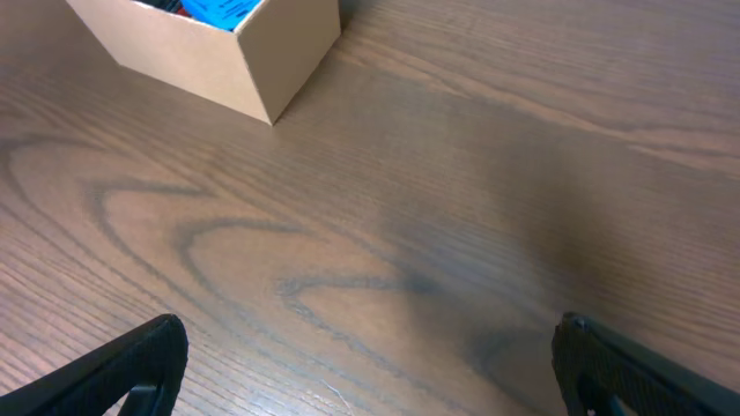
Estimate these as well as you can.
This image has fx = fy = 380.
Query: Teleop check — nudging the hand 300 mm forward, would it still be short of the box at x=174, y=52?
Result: No.
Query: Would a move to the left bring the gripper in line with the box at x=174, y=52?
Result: Yes.
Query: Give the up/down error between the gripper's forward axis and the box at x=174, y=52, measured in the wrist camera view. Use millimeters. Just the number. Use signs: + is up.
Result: +59
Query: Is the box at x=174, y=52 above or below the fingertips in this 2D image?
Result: Above.
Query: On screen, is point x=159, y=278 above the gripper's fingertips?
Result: Yes.
